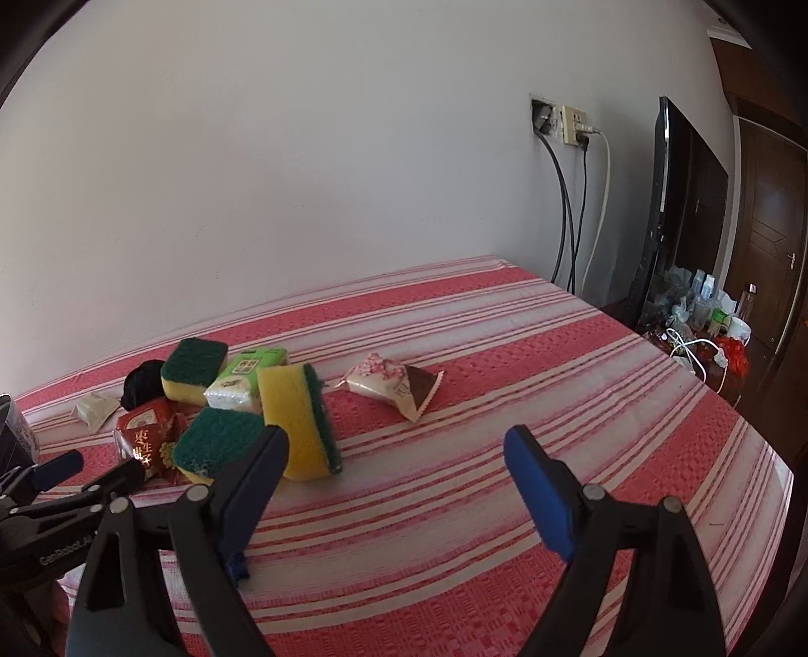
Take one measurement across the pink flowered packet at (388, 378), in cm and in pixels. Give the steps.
True size ≈ 6.3 cm
Edge pixels: (357, 364), (431, 398)
Size in pixels = √((431 − 357)² + (398 − 364)²) = 81 px
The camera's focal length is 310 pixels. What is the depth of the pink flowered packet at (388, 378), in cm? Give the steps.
Depth = focal length × true size ÷ size in pixels = 310 × 6.3 ÷ 81 = 24.1 cm
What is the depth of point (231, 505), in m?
0.063
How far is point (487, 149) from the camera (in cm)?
41.3
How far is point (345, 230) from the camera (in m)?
0.403
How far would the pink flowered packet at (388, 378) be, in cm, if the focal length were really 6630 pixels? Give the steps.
Depth = focal length × true size ÷ size in pixels = 6630 × 6.3 ÷ 81 = 515.7 cm
